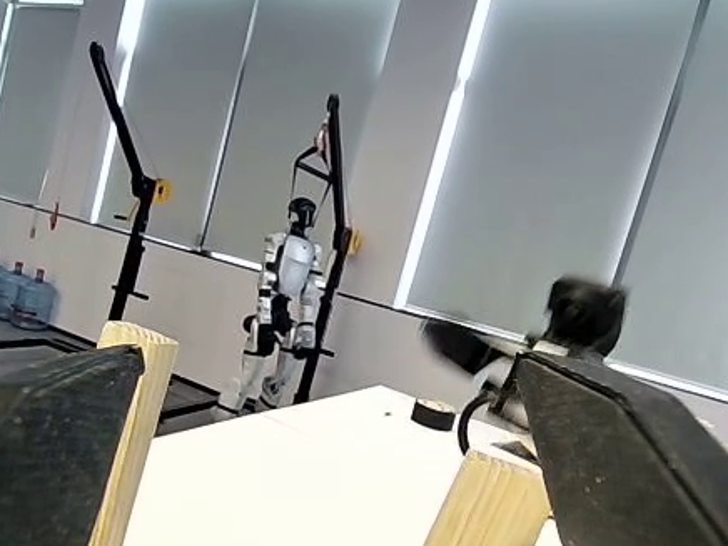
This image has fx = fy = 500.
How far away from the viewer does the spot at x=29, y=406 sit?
About 6.0 cm

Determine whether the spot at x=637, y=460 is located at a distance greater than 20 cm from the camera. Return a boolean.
False

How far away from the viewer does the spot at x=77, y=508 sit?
About 7.2 cm

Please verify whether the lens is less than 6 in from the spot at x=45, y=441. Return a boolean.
True

